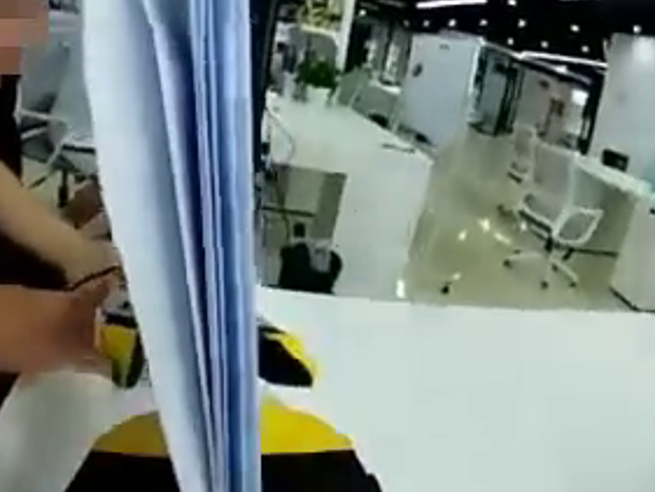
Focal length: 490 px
For point (593, 413) versus point (497, 339), closer to the camera is point (593, 413).
Point (360, 320) has a depth from the camera of 70 cm.
In this image, the depth of point (432, 360) is roughly 65 cm.
Point (360, 320) and point (593, 413) are 37 cm apart.
Measured from the camera, point (353, 285) is 236 cm away.
